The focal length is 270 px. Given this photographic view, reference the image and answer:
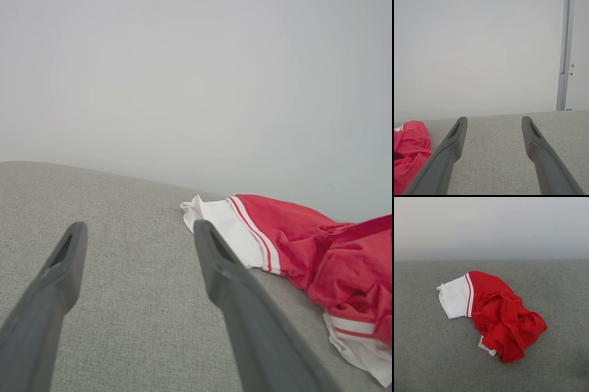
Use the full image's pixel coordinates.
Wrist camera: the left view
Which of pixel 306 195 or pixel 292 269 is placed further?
pixel 306 195

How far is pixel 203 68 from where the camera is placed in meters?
0.557

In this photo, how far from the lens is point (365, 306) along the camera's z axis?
28.4cm

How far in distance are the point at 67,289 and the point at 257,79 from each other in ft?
1.993

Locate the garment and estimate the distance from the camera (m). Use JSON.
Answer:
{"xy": [367, 272], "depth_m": 0.281}

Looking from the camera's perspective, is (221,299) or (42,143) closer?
(221,299)

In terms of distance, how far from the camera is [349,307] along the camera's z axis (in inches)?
11.18

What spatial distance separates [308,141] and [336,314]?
1.581ft

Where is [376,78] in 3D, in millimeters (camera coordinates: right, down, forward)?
(385, -255, 641)

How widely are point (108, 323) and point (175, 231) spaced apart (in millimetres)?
153

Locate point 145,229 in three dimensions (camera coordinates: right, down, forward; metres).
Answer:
(-0.065, 0.044, 0.347)

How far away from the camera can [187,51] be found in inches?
21.04

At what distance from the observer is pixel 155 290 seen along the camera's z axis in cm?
26.9

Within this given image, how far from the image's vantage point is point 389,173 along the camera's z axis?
0.771 metres

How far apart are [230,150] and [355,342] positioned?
457 millimetres

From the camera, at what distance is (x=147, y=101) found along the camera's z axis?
0.568 metres

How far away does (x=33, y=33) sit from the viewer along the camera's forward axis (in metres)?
0.464

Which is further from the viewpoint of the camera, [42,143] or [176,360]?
[42,143]
